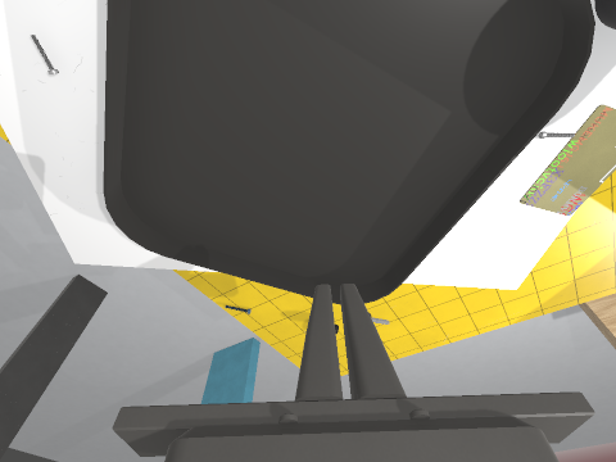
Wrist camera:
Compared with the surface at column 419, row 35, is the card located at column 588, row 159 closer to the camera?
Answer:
No.
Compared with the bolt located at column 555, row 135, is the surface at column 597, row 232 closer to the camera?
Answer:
No.
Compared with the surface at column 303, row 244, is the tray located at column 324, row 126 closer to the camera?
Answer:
Yes.
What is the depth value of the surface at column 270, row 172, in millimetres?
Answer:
Roughly 251 millimetres.
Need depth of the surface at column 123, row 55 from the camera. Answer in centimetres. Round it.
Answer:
Roughly 19 centimetres.
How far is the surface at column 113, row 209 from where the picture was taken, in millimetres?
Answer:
Roughly 251 millimetres.
